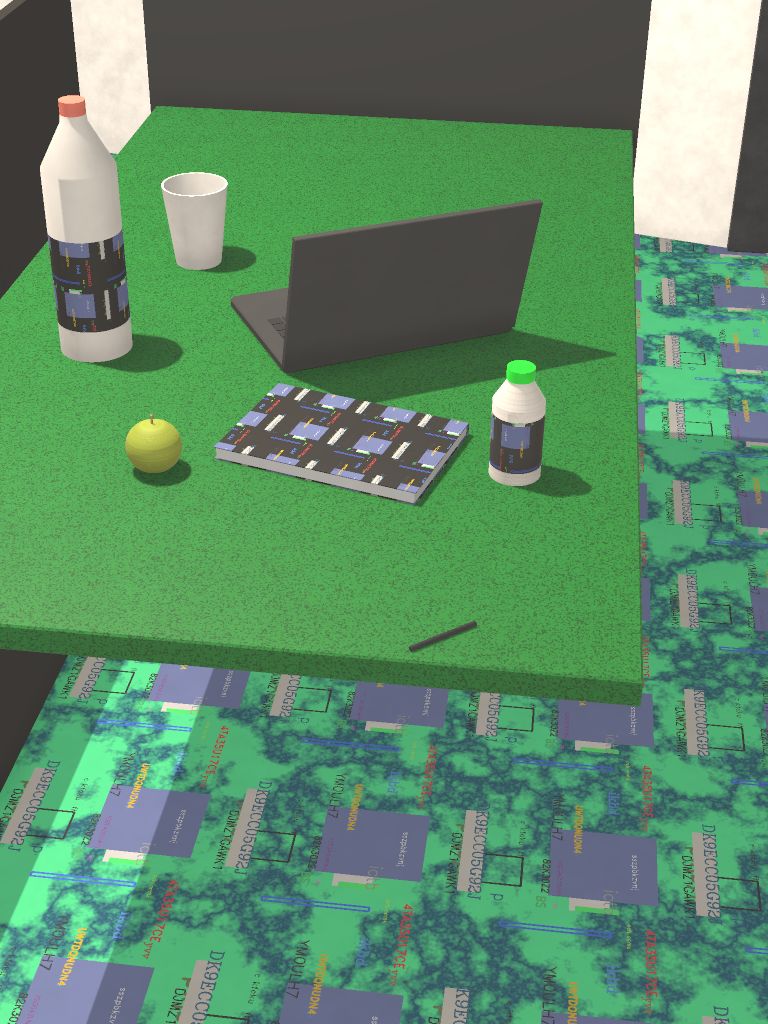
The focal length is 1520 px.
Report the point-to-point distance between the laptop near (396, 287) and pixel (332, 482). Approximately 1.0 feet
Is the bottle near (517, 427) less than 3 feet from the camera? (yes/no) No
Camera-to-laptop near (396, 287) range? Approximately 5.9 feet
